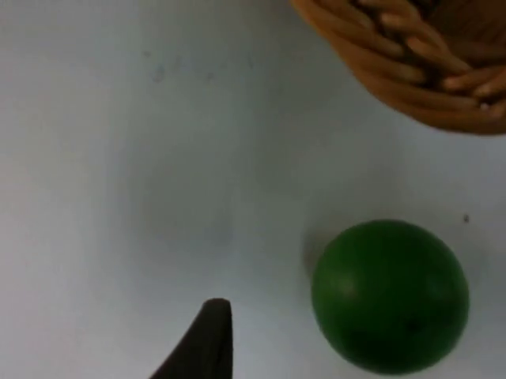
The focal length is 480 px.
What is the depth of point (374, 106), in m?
0.16
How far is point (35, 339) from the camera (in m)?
0.16
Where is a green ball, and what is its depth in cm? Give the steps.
Location: (389, 296)
Edge pixels: (311, 297), (469, 297)
Apparent size = 469 − 311 = 158 px
Physical size ≈ 4.3 cm
Depth = focal length × physical size / apparent size = 480 × 4.3 / 158 = 13.1 cm
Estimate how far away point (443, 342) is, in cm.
12.6
